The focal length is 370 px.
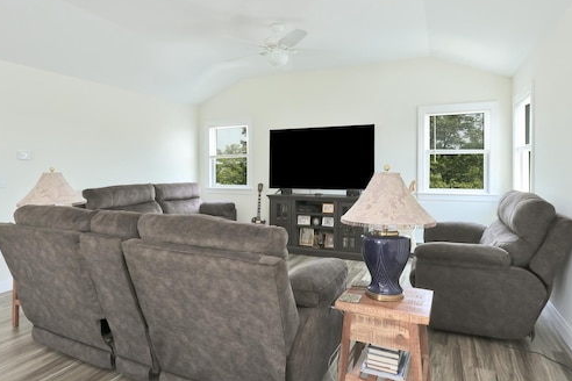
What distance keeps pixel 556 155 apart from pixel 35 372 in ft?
13.0

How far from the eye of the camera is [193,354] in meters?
1.90

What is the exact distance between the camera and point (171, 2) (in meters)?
3.39

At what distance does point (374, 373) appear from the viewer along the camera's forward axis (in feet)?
6.05

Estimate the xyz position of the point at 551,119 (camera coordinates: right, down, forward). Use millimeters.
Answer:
(2166, -586, 2977)

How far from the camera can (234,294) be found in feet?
5.27

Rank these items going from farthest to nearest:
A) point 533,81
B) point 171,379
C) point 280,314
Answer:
point 533,81, point 171,379, point 280,314

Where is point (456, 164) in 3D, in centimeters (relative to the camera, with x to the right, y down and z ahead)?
(232, -36, 499)

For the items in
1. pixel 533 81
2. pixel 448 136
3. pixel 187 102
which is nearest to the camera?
pixel 533 81

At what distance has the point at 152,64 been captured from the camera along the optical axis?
16.1 ft

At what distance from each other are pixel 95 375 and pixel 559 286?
3.34 m

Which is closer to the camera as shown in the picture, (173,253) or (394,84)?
(173,253)

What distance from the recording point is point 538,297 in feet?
8.21

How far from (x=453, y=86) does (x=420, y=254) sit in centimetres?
312

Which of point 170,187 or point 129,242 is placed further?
point 170,187

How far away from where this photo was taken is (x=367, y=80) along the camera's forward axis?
5367mm

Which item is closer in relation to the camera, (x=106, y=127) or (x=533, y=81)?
(x=533, y=81)

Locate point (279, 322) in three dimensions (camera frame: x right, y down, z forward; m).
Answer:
(-0.03, 0.56, 1.59)

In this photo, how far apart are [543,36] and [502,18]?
41 centimetres

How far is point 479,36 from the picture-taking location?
367cm

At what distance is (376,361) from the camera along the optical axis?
1863mm

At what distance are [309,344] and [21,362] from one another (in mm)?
1993

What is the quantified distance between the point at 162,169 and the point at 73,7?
2921mm
